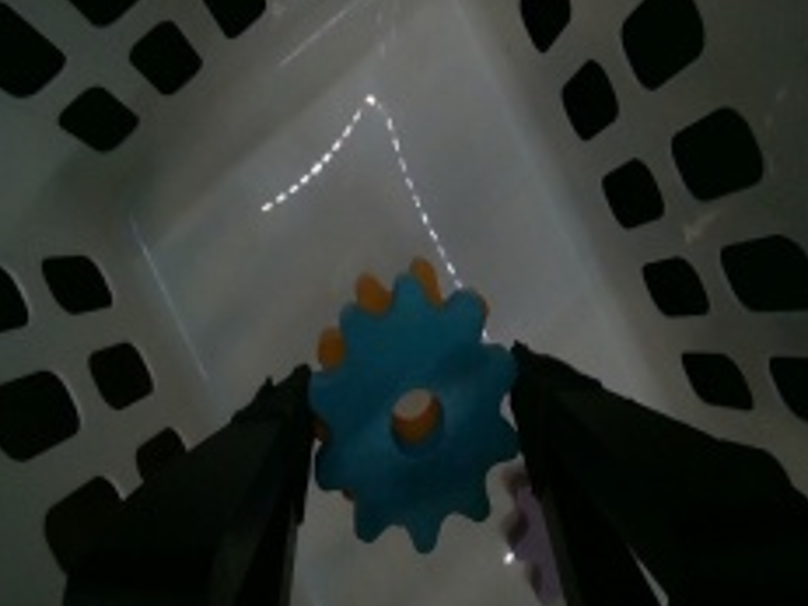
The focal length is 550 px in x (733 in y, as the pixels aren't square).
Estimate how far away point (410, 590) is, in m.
0.206
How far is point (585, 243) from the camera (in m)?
0.201
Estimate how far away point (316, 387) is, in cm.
12.3
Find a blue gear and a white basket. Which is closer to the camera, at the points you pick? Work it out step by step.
Blue gear: at (424, 345), depth ≈ 12.3 cm
White basket: at (417, 85), depth ≈ 20.4 cm
Comparison: 12.3 < 20.4
Closer: blue gear
